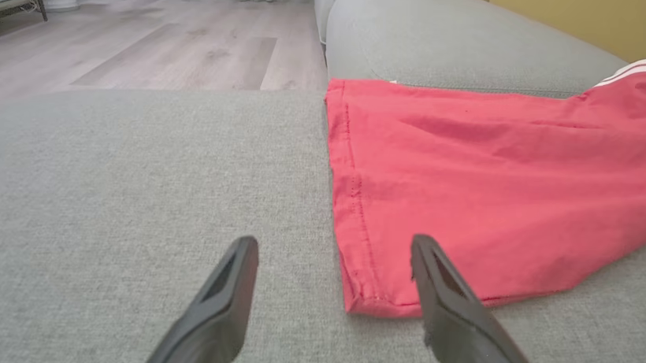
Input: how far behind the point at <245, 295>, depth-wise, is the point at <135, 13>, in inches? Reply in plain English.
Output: Looks like 103.3 inches.
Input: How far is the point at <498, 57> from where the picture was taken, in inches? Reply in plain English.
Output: The point at <498, 57> sits about 26.2 inches away.
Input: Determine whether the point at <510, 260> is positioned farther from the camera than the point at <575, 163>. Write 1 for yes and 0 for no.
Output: 0
